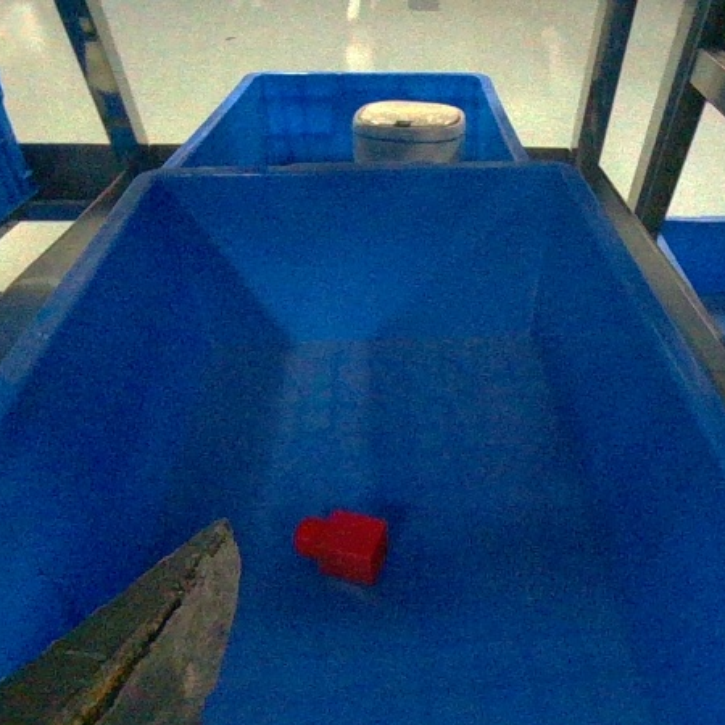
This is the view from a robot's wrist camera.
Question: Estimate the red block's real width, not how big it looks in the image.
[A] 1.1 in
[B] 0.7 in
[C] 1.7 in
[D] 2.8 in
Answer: C

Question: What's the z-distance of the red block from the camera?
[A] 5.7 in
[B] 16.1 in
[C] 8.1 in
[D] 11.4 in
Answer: B

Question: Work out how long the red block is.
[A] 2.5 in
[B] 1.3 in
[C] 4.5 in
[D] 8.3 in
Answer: A

